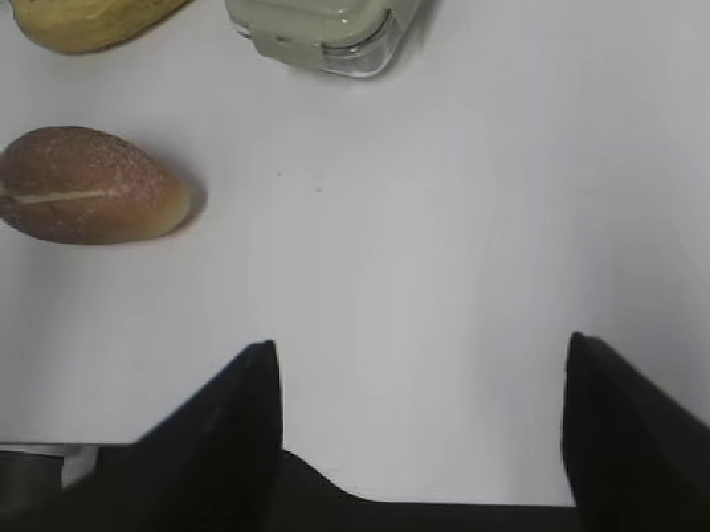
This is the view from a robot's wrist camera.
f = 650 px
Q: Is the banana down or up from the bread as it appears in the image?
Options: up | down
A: up
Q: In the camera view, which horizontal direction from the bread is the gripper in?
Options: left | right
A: right
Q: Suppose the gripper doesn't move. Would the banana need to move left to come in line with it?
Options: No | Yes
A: No
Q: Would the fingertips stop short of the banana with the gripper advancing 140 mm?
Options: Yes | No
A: Yes
